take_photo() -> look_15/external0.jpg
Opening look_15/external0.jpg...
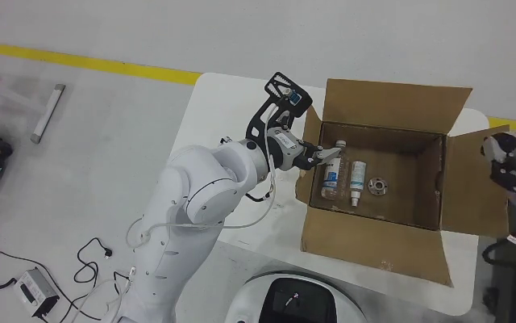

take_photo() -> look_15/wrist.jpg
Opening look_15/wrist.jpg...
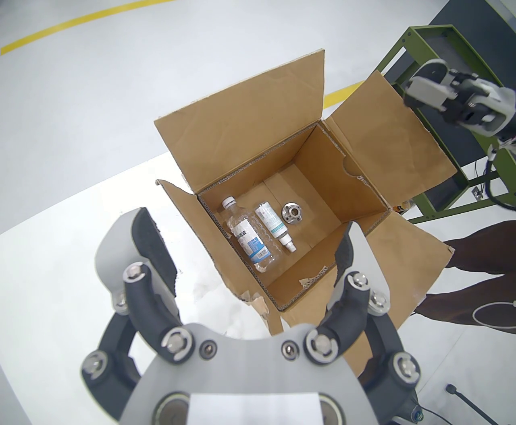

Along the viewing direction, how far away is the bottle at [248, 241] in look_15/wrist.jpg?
407 mm
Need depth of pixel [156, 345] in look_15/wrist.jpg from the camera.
60 mm
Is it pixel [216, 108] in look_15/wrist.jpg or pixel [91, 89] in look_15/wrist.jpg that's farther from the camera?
pixel [91, 89] in look_15/wrist.jpg
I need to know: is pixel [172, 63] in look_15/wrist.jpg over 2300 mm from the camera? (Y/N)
N
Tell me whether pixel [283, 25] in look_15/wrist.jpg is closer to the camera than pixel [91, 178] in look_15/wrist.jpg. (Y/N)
N
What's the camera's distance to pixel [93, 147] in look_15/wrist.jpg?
1037 mm
